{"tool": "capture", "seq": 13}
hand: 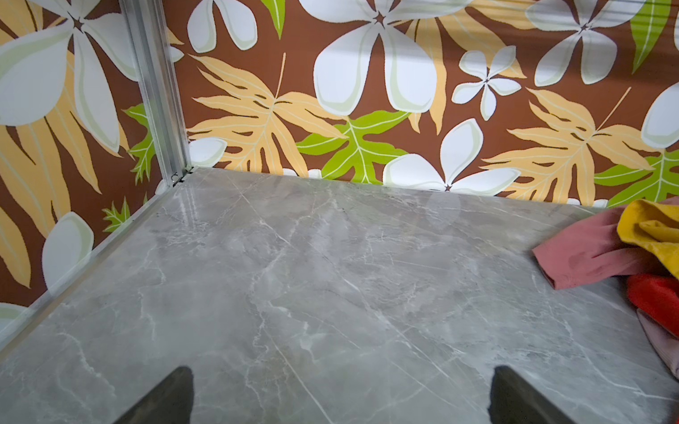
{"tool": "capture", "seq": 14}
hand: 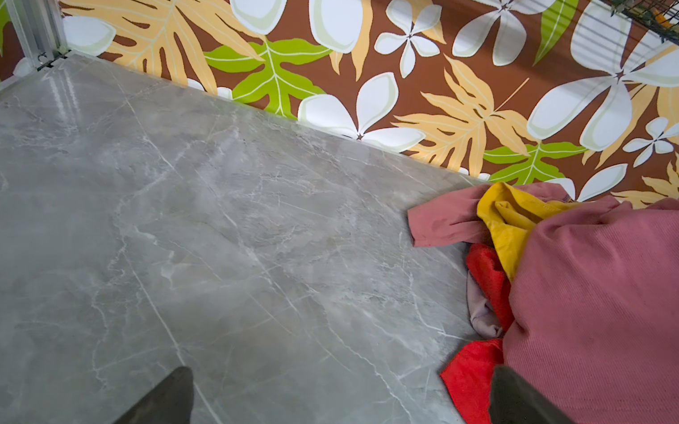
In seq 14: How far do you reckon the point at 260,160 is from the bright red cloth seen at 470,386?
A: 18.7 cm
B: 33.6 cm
B: 33.6 cm
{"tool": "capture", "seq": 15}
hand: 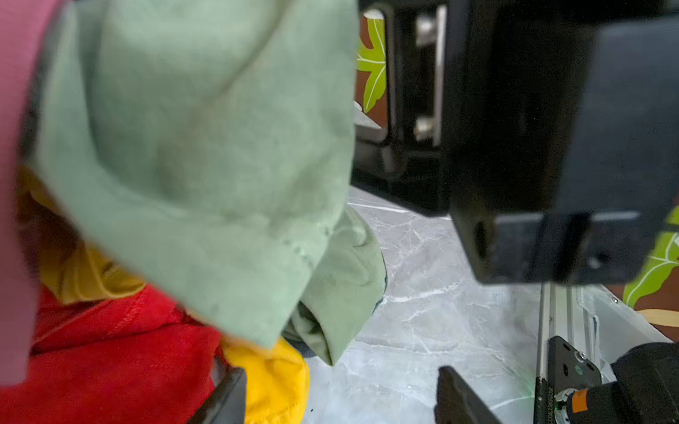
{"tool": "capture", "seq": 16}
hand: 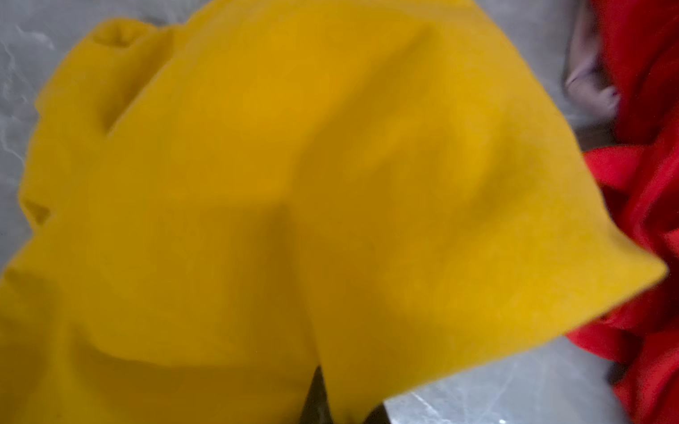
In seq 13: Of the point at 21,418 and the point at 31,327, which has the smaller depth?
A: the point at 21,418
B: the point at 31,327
A: the point at 21,418
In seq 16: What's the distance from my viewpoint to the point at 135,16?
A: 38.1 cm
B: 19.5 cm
B: 19.5 cm
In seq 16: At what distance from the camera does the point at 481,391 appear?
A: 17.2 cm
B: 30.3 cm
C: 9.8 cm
A: 17.2 cm
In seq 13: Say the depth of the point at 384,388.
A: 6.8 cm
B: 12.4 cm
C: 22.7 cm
C: 22.7 cm
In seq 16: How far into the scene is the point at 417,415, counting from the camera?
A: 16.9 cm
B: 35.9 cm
A: 16.9 cm
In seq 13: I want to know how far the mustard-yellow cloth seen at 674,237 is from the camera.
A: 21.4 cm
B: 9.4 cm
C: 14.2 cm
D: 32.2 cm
D: 32.2 cm
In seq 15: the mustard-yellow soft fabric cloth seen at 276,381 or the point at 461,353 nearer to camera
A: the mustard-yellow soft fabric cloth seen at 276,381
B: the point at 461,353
A: the mustard-yellow soft fabric cloth seen at 276,381
